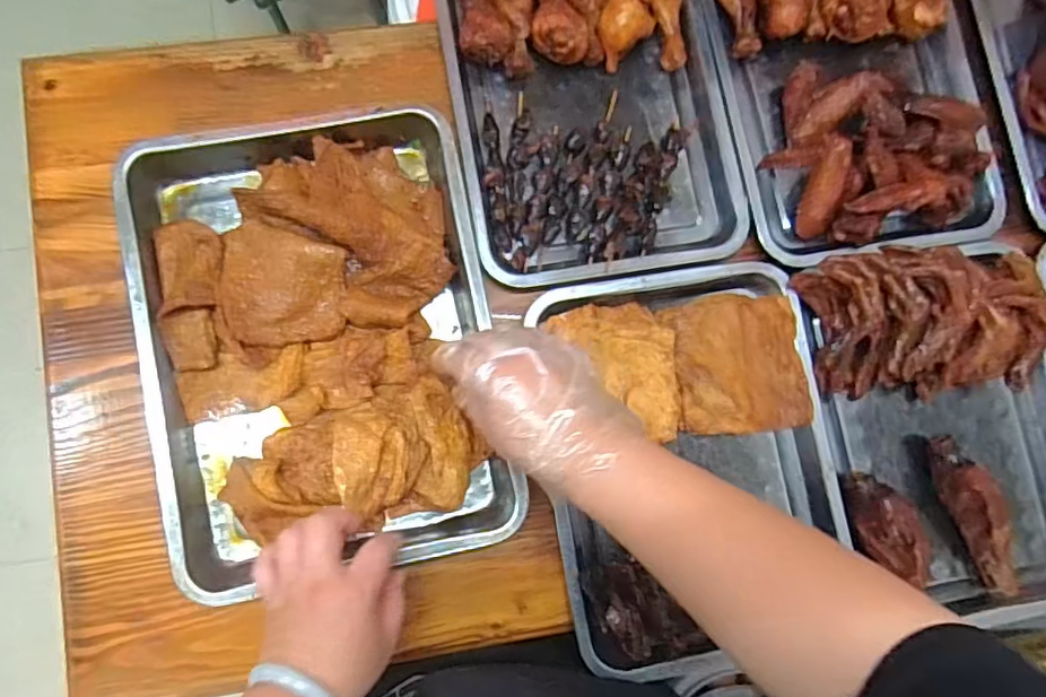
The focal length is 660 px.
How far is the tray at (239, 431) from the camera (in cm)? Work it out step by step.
Edges: (314, 119), (408, 564)
True size ≈ 39.7 cm
Apparent size = √((408 − 314)² + (564 − 119)²) = 455 px
Depth = focal length × true size / apparent size = 660 × 39.7 / 455 = 57.6 cm
